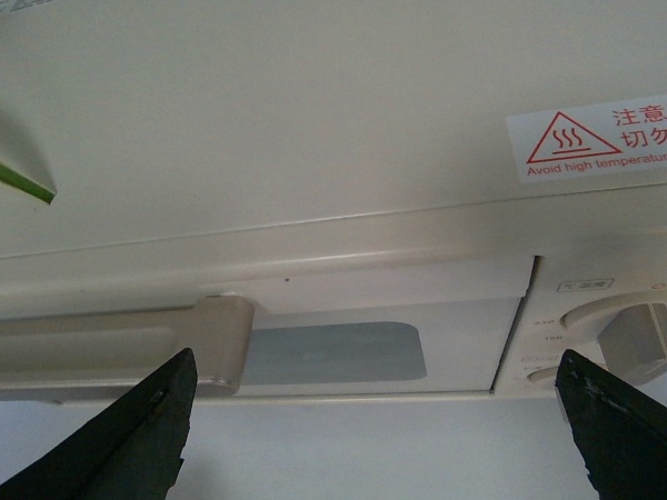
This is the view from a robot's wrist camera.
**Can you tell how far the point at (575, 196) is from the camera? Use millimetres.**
Approximately 103 mm.

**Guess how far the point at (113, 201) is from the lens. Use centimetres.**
Approximately 14 cm.

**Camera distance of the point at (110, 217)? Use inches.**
Approximately 5 in.

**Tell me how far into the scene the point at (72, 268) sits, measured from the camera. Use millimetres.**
Approximately 129 mm.

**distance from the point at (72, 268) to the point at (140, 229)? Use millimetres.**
Approximately 23 mm.

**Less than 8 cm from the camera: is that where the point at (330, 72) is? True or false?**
False.

